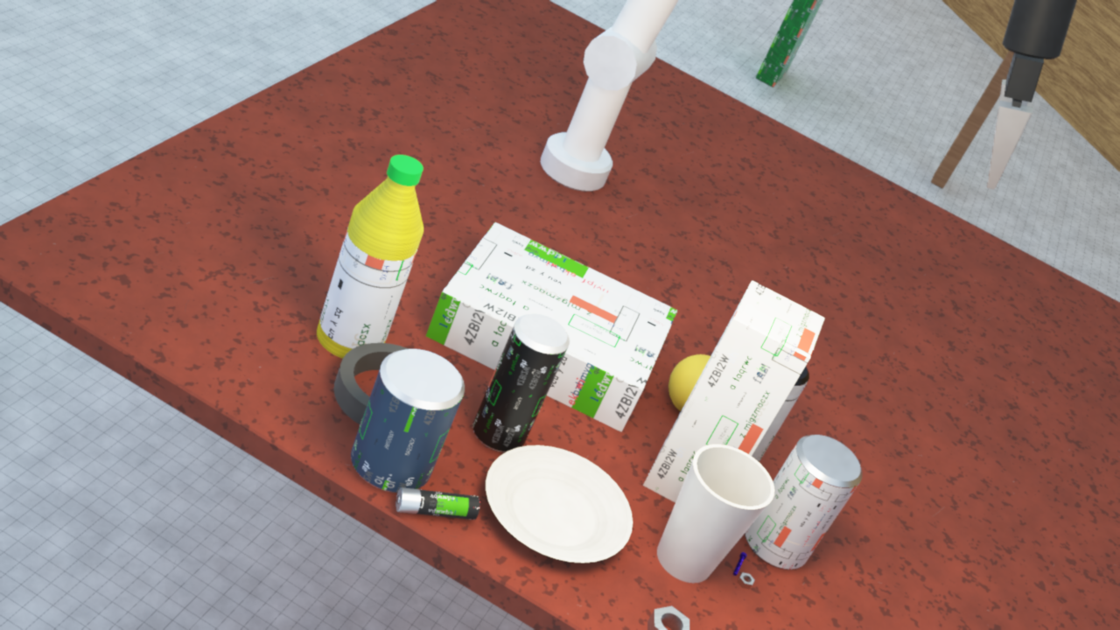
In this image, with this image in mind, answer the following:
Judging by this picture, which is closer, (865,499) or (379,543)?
(865,499)

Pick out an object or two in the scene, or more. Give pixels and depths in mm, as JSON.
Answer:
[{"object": "can", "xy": [804, 501], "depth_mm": 1184}]

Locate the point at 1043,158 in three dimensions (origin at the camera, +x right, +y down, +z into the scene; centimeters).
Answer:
(152.7, -49.3, 412.5)

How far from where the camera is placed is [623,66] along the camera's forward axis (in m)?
1.56

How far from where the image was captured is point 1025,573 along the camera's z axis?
1.36 m

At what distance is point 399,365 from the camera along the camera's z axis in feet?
3.62

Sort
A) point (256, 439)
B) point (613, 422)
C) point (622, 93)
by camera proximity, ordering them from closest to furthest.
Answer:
point (256, 439) → point (613, 422) → point (622, 93)

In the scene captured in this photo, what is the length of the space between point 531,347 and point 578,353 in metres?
0.14

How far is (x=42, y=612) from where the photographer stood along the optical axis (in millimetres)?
1666

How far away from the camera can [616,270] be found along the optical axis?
154.4 centimetres

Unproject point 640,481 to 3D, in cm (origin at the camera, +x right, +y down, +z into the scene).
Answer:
(7.8, 16.2, 126.5)

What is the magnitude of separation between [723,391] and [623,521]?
14.9 centimetres

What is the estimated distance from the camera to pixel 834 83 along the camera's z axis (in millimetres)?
4012

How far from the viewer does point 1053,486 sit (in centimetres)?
150.5

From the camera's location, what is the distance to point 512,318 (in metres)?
1.30

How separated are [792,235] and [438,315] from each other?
0.64 metres

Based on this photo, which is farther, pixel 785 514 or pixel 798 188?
pixel 798 188

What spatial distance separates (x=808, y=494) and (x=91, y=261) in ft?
2.31
